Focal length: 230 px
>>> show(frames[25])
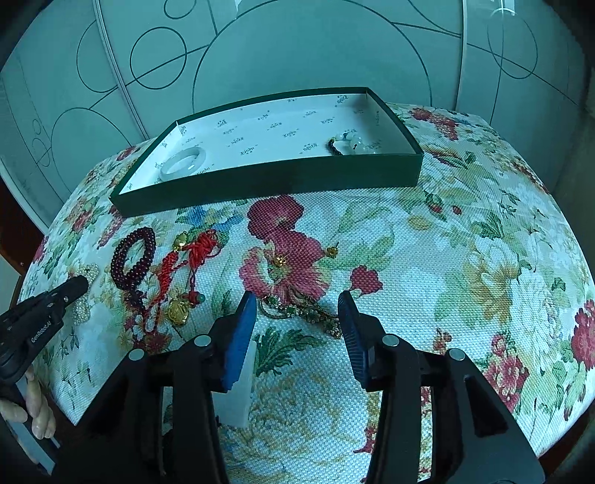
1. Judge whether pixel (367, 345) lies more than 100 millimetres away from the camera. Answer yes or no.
no
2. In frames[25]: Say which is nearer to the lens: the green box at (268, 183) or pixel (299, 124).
green box at (268, 183)
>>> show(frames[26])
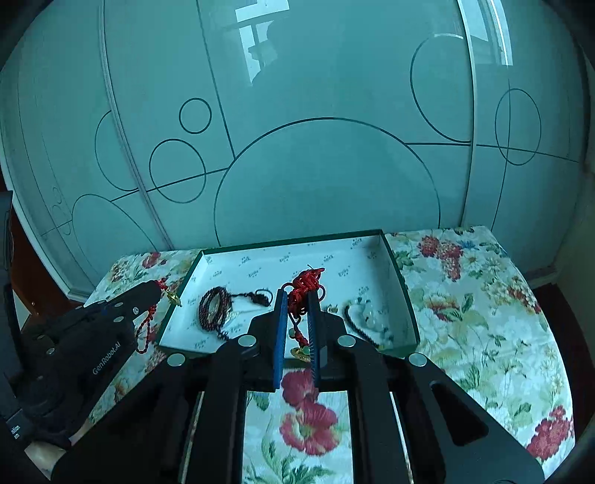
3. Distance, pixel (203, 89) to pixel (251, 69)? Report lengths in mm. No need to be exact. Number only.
95
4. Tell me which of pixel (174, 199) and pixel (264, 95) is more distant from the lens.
pixel (174, 199)
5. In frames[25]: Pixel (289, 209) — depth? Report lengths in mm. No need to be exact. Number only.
189
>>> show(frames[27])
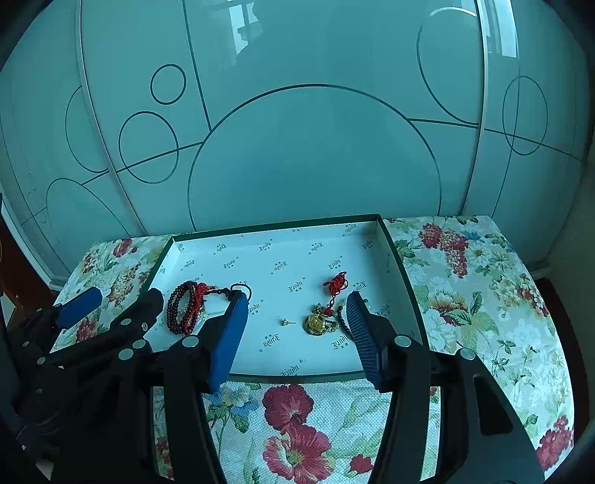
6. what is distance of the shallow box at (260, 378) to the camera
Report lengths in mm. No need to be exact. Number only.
171
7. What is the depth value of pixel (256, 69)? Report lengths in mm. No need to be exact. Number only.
257
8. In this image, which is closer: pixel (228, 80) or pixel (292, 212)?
pixel (228, 80)
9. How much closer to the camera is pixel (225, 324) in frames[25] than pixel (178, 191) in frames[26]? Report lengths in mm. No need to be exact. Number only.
362
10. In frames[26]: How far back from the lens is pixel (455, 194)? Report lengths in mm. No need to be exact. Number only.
390
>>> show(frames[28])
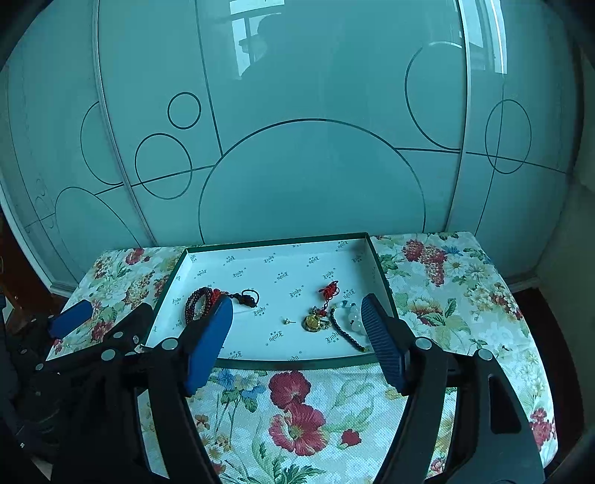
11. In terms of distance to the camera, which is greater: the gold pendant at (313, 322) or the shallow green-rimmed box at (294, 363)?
gold pendant
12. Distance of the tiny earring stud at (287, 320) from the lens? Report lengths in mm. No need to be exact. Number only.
292
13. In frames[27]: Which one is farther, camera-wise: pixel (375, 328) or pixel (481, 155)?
pixel (481, 155)
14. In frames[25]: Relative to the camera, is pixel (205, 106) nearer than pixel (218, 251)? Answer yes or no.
no
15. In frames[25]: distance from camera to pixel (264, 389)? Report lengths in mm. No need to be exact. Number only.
107
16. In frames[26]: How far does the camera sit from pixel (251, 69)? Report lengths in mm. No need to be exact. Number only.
298
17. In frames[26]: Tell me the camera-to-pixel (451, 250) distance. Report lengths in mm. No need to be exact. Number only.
337
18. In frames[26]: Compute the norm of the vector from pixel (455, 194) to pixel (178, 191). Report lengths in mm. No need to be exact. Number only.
595
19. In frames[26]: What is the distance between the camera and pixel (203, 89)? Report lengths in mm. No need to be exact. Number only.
319
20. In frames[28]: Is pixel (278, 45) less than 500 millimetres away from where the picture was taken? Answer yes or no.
yes
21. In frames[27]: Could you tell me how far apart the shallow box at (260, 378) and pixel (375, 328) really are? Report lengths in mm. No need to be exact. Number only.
134
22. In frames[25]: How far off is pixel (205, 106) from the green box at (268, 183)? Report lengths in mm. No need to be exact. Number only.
351
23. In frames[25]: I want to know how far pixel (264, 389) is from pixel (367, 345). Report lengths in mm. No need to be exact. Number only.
70
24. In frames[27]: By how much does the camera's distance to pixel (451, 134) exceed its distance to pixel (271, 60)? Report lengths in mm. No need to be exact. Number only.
46
